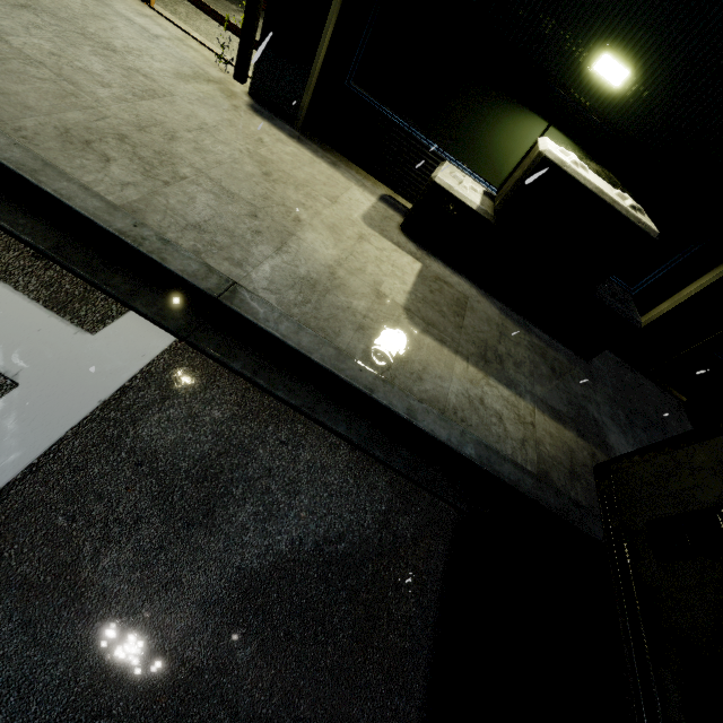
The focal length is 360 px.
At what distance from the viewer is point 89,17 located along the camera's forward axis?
17.2ft

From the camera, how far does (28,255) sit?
3.03 m

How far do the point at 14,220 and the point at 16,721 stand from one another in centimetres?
346

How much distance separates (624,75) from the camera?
4637mm

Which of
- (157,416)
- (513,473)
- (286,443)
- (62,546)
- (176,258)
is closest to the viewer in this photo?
(62,546)

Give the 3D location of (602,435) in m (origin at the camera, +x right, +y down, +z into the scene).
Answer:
(3.36, 1.03, 5.04)

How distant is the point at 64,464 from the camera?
2330 mm

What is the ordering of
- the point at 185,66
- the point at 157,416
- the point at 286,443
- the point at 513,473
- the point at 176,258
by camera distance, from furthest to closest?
the point at 185,66, the point at 513,473, the point at 176,258, the point at 286,443, the point at 157,416

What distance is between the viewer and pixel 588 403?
5367 millimetres

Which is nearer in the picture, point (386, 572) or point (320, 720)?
point (320, 720)

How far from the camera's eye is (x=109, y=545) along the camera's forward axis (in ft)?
7.23

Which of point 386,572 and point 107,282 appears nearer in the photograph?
point 386,572

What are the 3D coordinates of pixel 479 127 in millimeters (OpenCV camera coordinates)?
(1868, -3708, 5719)

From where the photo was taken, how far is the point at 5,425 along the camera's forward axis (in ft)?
7.57

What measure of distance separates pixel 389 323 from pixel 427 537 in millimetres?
2299

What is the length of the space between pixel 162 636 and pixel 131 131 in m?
4.96

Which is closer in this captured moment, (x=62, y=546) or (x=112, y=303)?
(x=62, y=546)

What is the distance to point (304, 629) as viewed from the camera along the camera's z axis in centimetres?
240

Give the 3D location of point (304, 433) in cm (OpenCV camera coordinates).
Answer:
(-51, 64, 325)

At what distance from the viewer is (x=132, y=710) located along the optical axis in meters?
1.87

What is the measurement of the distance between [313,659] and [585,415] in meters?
4.64

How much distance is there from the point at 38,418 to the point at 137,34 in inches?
255

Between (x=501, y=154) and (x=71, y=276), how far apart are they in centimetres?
608
